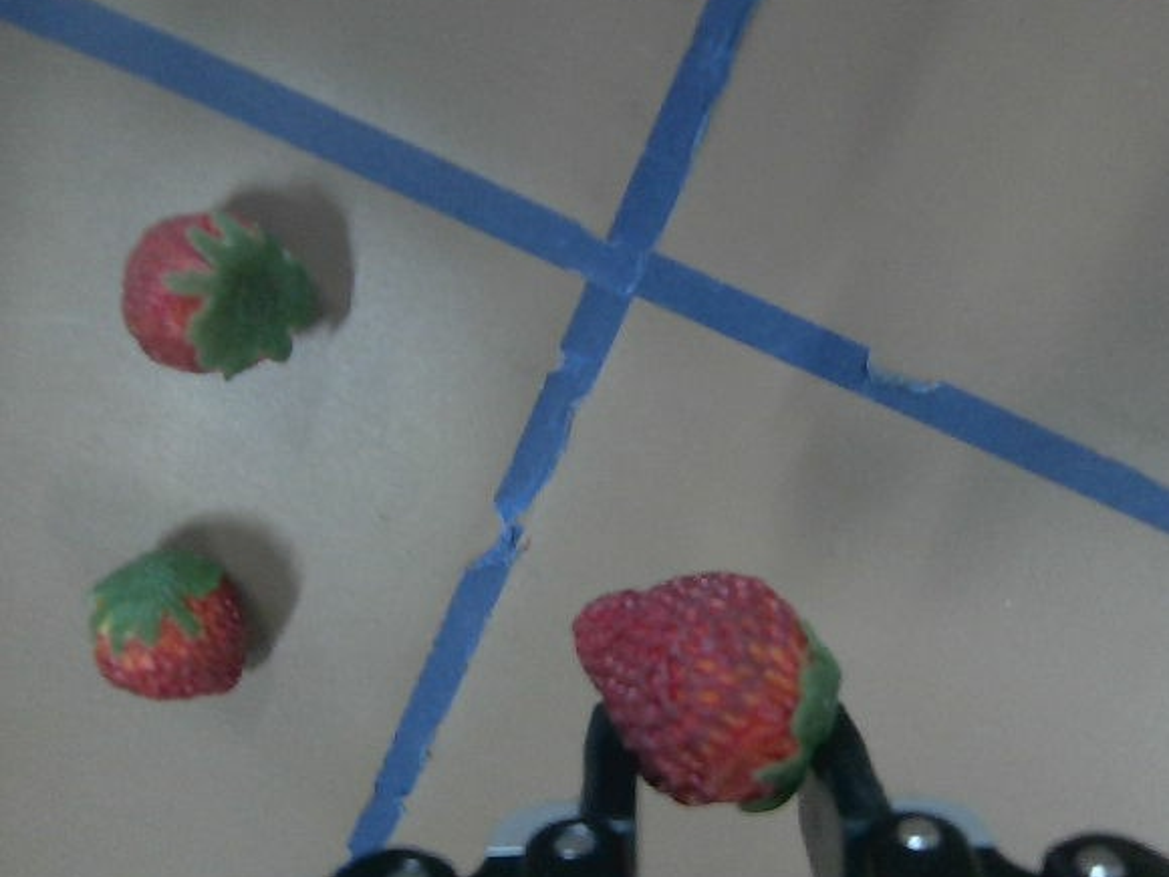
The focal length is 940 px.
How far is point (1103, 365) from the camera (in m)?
0.190
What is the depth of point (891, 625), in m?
0.214
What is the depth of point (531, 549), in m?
0.211
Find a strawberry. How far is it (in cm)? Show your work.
Position in the image: (714, 682)
Endpoints: (666, 581), (781, 803)
Apparent size = √((781 − 666)² + (803 − 581)²) = 250 px
Actual size ≈ 3.4 cm
Depth = focal length × actual size ÷ apparent size = 940 × 3.4 ÷ 250 = 12.8 cm
